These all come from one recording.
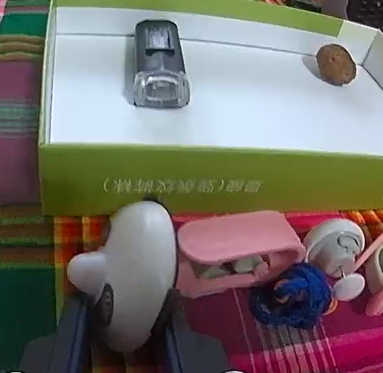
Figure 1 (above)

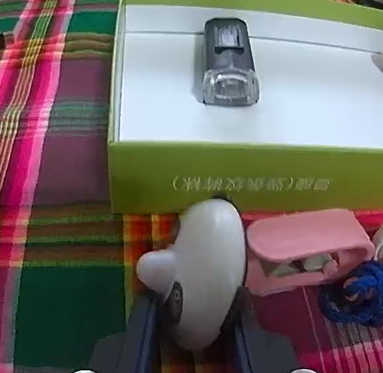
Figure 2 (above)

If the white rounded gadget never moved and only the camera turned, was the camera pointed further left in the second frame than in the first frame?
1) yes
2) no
1
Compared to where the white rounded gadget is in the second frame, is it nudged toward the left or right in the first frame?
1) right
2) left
2
